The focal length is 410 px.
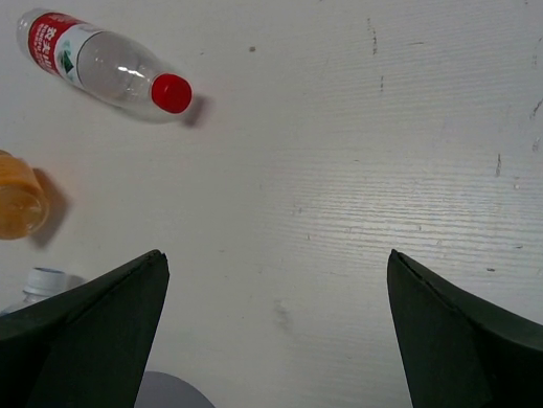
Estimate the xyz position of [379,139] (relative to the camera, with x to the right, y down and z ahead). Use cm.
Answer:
(8.0, -4.8, 30.2)

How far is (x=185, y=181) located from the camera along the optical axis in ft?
1.24

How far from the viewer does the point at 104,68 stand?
1.228 ft

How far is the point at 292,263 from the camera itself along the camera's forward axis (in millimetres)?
314

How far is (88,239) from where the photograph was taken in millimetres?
419

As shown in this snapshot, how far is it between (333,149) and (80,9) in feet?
1.25

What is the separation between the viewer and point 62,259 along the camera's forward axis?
1.412ft

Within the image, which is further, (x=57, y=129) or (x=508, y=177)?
(x=57, y=129)

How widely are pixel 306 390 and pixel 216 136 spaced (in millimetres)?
224

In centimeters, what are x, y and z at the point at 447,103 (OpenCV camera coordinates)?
(12.5, -7.2, 28.5)

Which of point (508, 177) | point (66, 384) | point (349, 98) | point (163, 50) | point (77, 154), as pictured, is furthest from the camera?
point (77, 154)

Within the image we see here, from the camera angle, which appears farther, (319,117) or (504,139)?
(319,117)

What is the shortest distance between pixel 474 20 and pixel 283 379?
29.6 centimetres

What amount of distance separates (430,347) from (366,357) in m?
0.19

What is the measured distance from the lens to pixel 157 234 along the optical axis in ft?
1.25

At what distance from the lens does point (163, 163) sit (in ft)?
1.29

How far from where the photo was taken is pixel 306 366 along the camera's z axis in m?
0.29

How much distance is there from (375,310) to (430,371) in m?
0.18

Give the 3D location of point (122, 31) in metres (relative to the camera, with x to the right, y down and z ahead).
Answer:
(-0.162, -0.188, 0.459)

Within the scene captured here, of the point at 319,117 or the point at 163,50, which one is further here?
the point at 163,50

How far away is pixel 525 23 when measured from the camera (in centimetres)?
27.2

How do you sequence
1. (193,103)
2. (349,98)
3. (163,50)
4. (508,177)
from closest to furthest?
(508,177), (349,98), (193,103), (163,50)

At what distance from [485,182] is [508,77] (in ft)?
0.24
